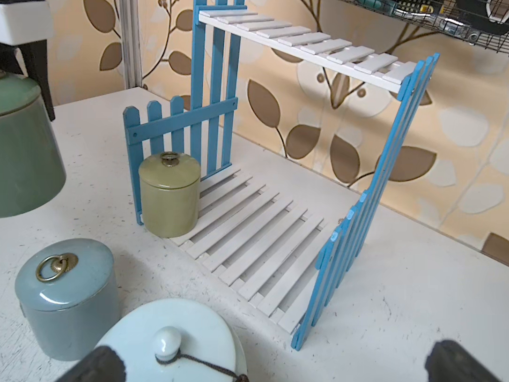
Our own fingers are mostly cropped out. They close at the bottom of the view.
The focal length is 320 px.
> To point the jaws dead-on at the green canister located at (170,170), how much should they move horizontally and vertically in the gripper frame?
13.3 centimeters to the left / 8.0 centimeters down
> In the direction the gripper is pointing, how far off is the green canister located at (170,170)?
31.1 centimeters
